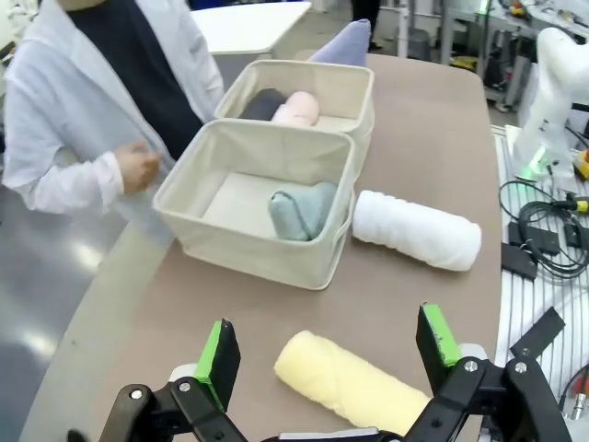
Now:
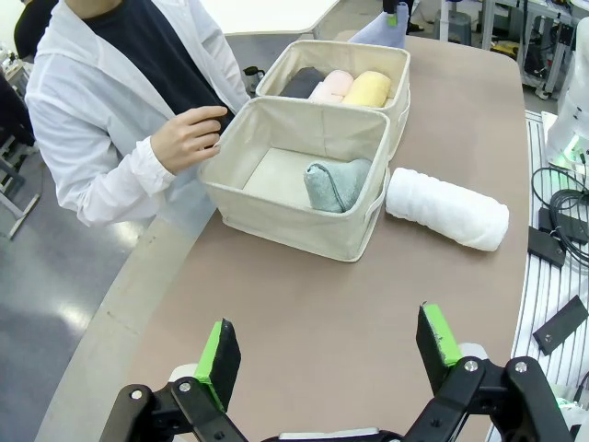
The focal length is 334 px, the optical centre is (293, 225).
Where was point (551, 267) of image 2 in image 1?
[524, 281]
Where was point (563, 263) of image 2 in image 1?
[536, 276]
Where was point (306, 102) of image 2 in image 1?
[268, 125]
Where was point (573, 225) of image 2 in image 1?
[544, 236]
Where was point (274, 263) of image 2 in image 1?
[239, 294]
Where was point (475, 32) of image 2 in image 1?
[433, 48]
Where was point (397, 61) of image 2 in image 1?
[360, 80]
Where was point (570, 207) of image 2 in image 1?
[539, 219]
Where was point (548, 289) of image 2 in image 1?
[522, 303]
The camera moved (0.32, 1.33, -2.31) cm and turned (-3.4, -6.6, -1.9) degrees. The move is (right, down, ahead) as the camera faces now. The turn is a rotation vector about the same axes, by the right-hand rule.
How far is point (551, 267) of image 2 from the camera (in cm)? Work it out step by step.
In image 1: (524, 281)
Lens distortion: too large to triangulate
Depth by eye ≈ 59.3 cm
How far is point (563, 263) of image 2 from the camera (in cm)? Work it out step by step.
In image 1: (536, 276)
Lens distortion: too large to triangulate
Depth by eye ≈ 57.2 cm
